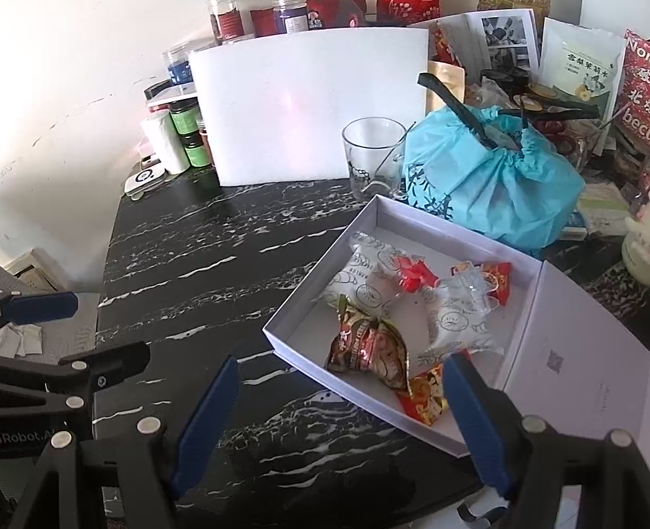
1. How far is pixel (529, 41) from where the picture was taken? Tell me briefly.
Pixel (529, 41) lies at roughly 0.487 meters from the camera.
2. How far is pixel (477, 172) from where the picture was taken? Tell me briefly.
Pixel (477, 172) lies at roughly 0.307 meters from the camera.
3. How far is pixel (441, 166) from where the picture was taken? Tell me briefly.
Pixel (441, 166) lies at roughly 0.329 meters from the camera.
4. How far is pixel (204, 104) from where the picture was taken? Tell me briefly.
Pixel (204, 104) lies at roughly 0.451 meters from the camera.
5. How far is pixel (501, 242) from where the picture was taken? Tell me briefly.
Pixel (501, 242) lies at roughly 0.339 meters from the camera.
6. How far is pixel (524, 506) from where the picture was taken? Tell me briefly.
Pixel (524, 506) lies at roughly 0.045 meters from the camera.
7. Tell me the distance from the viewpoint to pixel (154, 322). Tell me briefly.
In camera coordinates, pixel (154, 322) has a depth of 0.387 meters.
